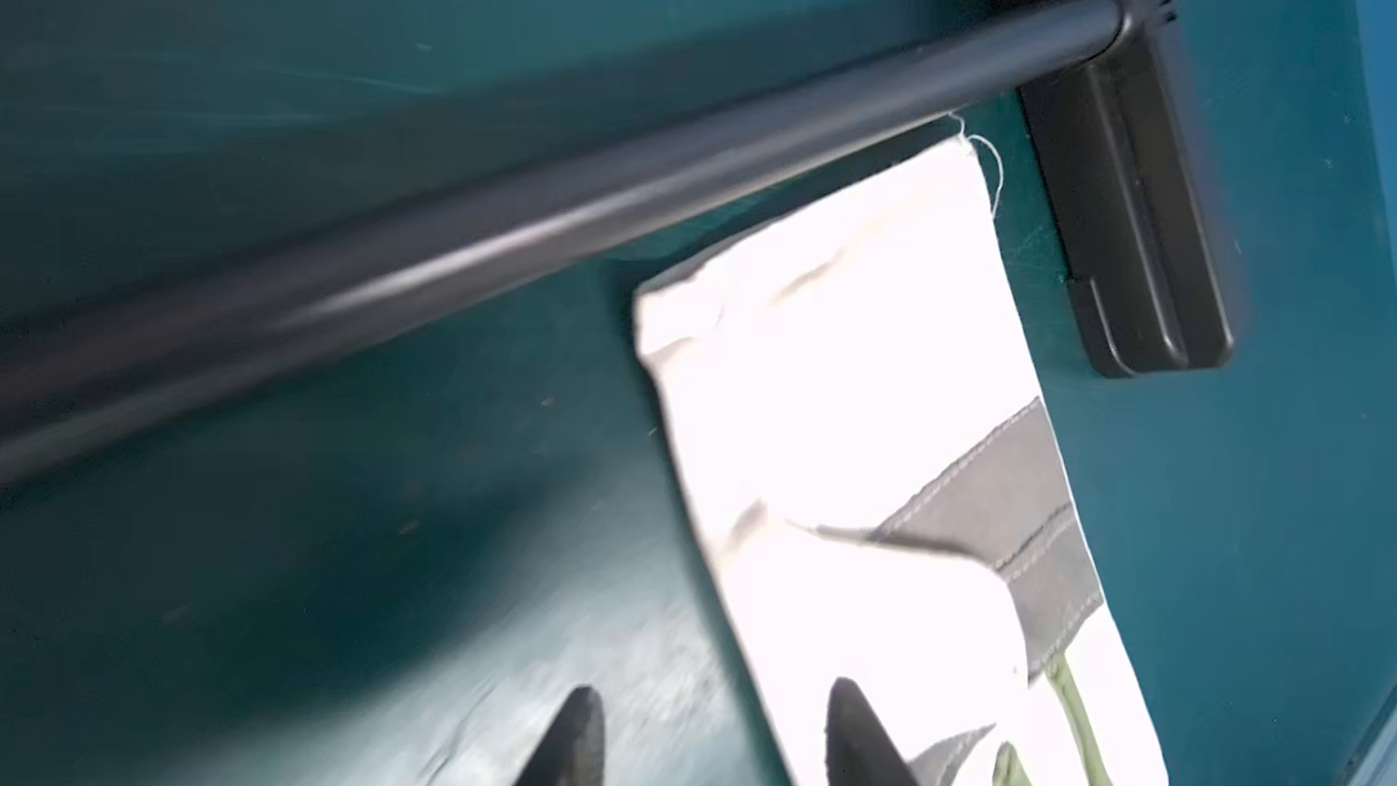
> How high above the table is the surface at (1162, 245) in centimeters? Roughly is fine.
3
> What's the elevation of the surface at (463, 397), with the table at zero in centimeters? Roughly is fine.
0
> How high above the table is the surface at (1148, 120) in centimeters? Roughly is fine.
3
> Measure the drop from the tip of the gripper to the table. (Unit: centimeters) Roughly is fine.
5
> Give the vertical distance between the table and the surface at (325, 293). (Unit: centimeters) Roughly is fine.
2
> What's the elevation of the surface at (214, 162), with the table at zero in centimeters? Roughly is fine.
0
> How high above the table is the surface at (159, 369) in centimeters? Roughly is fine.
2
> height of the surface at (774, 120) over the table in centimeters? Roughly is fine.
3
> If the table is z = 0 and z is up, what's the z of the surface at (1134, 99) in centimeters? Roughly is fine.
3
